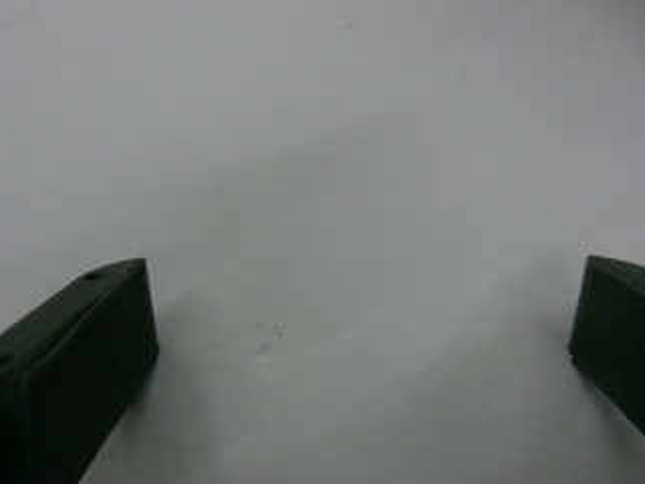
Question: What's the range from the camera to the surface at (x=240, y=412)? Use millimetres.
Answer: Around 89 millimetres.

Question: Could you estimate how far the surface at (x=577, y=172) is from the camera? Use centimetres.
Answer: About 12 centimetres from the camera.

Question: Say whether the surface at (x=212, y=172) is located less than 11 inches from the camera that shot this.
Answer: Yes.

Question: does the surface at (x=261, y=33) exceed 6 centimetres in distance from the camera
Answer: Yes.

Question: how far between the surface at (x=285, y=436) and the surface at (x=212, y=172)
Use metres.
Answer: About 0.07 metres.

